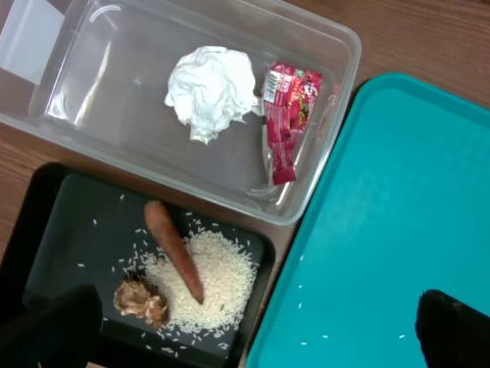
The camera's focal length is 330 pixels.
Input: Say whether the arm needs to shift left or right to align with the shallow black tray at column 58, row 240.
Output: The answer is left.
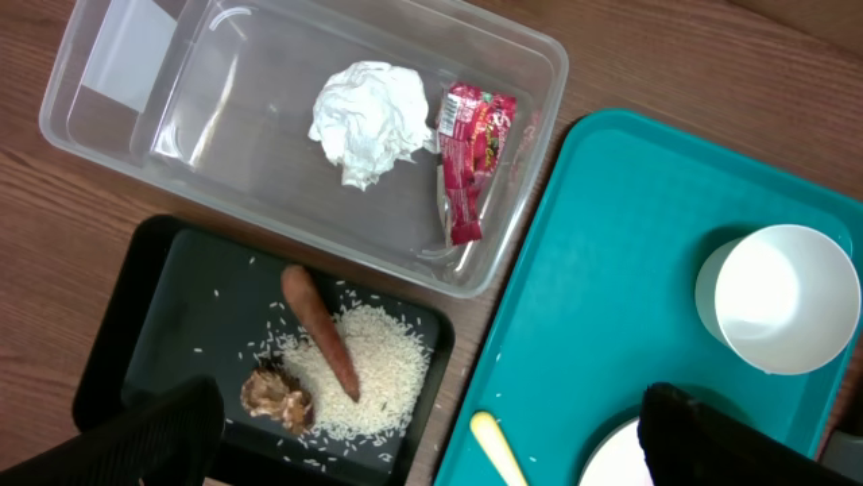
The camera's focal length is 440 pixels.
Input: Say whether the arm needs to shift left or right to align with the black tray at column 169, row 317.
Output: The answer is left.
